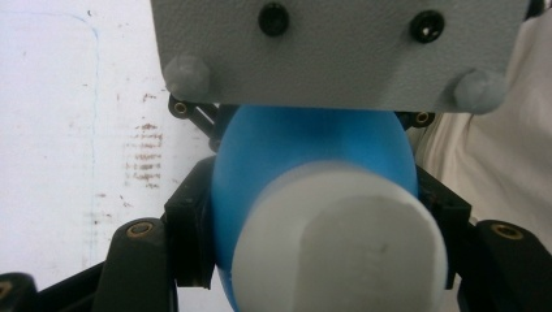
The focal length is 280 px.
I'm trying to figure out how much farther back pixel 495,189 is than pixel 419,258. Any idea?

Pixel 495,189 is 292 millimeters farther back.

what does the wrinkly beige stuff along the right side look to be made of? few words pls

fabric, some kind of cloth

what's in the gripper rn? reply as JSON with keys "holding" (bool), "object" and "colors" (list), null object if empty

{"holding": true, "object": "rounded bottle-like object with a cap-like end", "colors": ["blue", "white"]}

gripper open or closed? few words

closed around an object

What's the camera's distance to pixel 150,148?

Approximately 318 millimeters.

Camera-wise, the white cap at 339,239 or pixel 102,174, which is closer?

The white cap at 339,239 is nearer.

